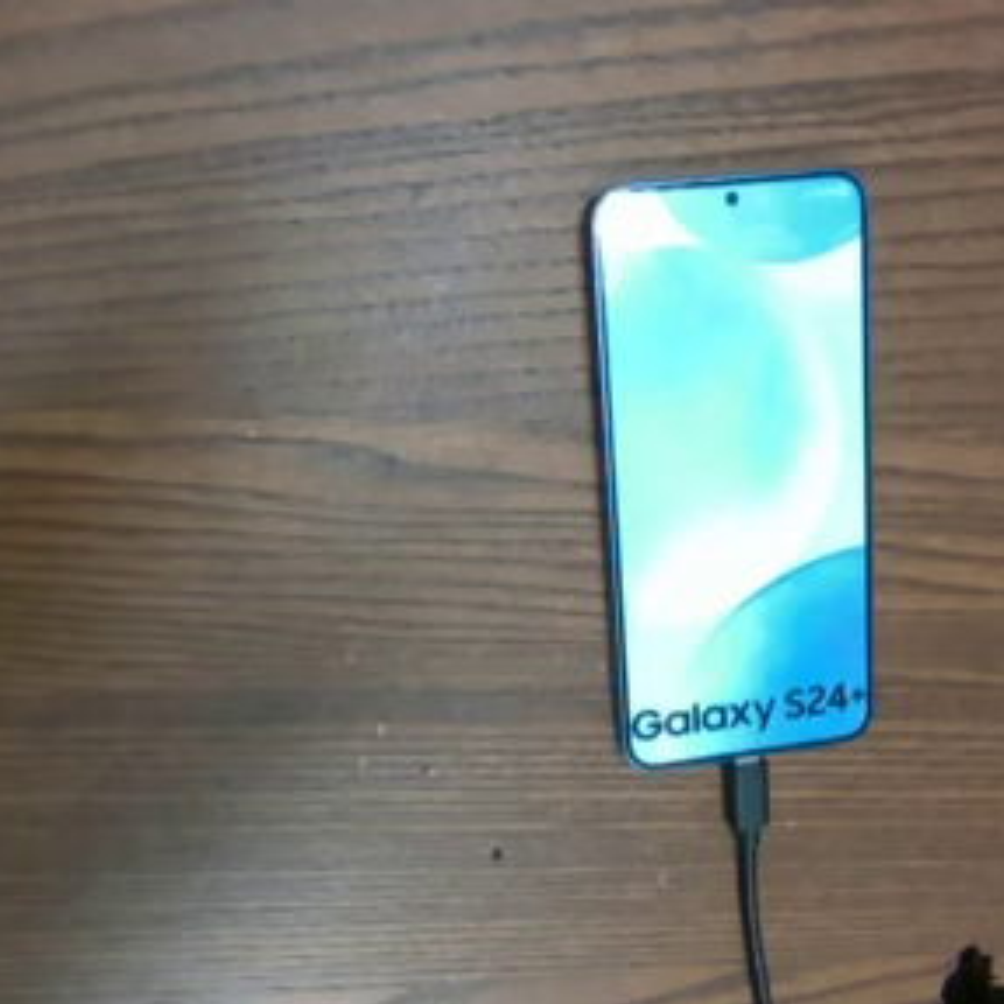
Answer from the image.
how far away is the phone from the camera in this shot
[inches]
11.7
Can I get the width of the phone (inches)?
2.9
